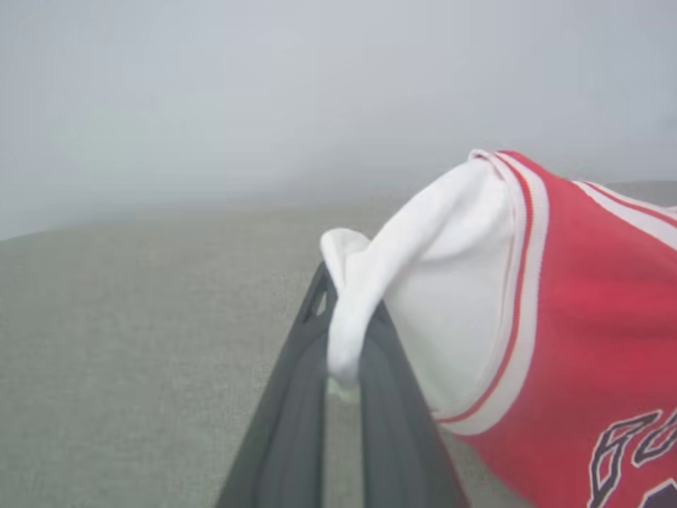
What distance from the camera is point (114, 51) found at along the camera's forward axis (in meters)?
0.425

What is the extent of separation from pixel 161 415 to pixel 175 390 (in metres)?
0.020

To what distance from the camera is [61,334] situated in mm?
319

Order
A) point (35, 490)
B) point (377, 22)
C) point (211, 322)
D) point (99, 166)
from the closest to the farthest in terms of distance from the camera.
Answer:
1. point (35, 490)
2. point (211, 322)
3. point (377, 22)
4. point (99, 166)

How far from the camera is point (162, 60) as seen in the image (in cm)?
43.7

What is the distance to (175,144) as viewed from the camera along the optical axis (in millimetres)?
517

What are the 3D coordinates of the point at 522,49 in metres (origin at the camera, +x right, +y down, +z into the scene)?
(0.263, -0.294, 0.462)

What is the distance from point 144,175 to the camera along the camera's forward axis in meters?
0.548

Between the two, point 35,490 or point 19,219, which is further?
point 19,219

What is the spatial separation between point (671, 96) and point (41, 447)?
933 millimetres

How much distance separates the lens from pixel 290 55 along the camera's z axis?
0.446 meters

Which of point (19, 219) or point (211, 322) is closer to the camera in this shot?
point (211, 322)

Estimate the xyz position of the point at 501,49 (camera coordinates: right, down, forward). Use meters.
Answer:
(0.231, -0.291, 0.460)

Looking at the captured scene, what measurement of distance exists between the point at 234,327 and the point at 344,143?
1.128 ft

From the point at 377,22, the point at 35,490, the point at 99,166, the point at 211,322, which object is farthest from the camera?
the point at 99,166

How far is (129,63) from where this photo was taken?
0.436 metres

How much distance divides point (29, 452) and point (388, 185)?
538 millimetres

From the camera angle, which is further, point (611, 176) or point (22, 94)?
point (611, 176)

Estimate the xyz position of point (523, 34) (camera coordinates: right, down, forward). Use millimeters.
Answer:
(259, -308, 449)

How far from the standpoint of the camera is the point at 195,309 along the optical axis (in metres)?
0.334

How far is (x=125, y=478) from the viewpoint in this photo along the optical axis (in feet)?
0.774

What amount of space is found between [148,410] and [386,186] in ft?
1.548

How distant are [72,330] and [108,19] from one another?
35.8cm
